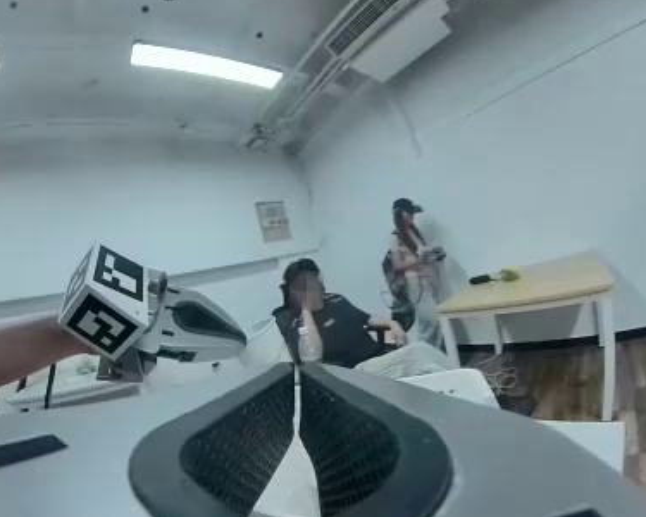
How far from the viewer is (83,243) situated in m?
1.97

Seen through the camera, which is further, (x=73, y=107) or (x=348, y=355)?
(x=73, y=107)

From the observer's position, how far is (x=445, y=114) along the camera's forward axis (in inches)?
85.50

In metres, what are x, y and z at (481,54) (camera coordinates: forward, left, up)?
(1.764, -1.458, 1.764)

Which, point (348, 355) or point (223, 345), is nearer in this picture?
point (223, 345)

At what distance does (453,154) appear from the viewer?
2212mm

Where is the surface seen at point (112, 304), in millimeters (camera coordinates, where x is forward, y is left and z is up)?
(173, 169, -40)

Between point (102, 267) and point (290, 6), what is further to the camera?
point (290, 6)

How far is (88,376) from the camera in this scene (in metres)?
1.45

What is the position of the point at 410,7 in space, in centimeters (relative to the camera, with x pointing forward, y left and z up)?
(148.0, -73.4, 190.9)

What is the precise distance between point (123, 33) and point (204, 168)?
1.73 metres

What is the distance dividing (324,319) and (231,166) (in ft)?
8.23

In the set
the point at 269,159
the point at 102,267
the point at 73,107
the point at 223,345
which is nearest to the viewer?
the point at 102,267

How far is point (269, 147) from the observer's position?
351.3 cm

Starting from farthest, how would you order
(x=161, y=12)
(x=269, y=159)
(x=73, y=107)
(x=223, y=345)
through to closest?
(x=269, y=159)
(x=73, y=107)
(x=161, y=12)
(x=223, y=345)

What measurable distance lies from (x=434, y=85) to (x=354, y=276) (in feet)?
7.80

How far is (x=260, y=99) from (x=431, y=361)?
10.381 feet

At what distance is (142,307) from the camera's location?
20.3cm

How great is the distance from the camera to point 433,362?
1126 mm

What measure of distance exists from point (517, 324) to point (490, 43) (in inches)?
96.63

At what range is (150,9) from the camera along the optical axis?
126.6cm

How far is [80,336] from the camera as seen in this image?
6.78 inches

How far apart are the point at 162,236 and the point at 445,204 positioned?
9.534 feet
